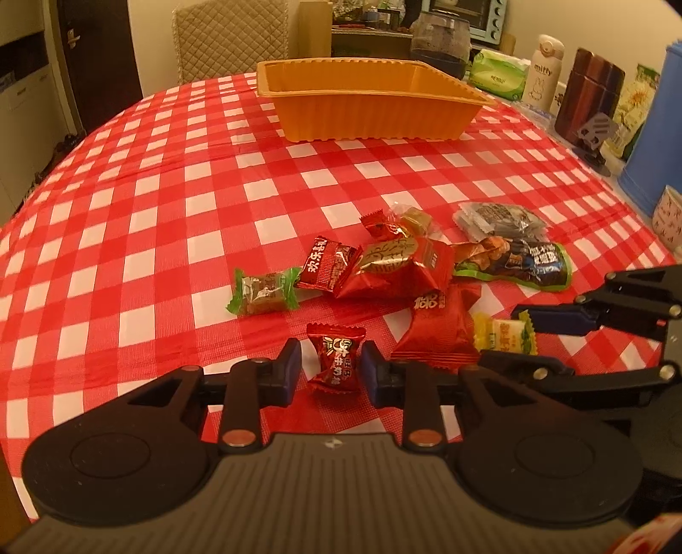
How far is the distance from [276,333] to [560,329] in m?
0.164

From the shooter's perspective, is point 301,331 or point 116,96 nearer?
point 301,331

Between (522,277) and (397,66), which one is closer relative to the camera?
(522,277)

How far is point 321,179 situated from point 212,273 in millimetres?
136

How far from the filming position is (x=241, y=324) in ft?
0.593

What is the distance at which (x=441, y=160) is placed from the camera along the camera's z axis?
32.3 cm

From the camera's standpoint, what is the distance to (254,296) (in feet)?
0.591

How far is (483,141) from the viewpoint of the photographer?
1.216 ft

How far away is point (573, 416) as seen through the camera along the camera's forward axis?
0.179 feet

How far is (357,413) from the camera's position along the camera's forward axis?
0.149 meters

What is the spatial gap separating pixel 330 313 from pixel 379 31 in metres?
1.153

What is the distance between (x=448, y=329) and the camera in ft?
0.506

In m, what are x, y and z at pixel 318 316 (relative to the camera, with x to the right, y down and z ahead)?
(-0.008, 0.028, 0.186)

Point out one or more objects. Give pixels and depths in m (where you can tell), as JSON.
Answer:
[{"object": "white bottle", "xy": [541, 73], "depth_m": 0.439}, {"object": "blue jug", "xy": [657, 128]}, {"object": "empty orange tray", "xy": [375, 115], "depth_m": 0.307}, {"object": "cup", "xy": [669, 217]}, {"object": "green-ended candy", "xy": [262, 290], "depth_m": 0.183}, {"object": "larger red packet", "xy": [397, 269], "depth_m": 0.170}]

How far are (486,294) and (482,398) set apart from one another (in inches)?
5.73

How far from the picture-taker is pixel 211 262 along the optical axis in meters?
0.213

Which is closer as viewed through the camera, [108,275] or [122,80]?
[108,275]

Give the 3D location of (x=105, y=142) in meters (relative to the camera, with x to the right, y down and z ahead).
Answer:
(-0.340, -0.189, 0.359)
